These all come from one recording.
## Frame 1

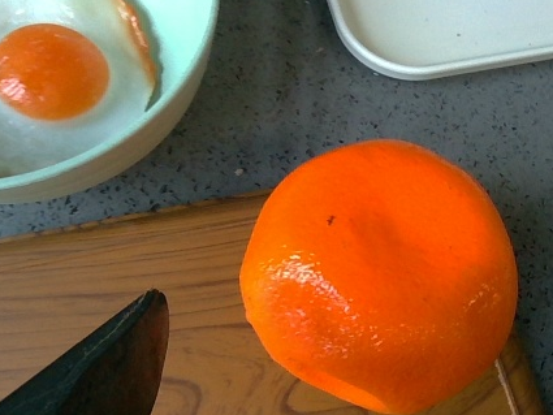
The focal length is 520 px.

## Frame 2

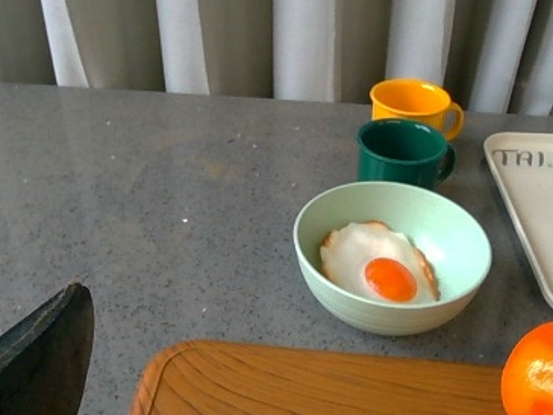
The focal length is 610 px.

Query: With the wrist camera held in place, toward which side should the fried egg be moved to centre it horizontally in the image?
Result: Left
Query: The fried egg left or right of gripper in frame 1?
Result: Left
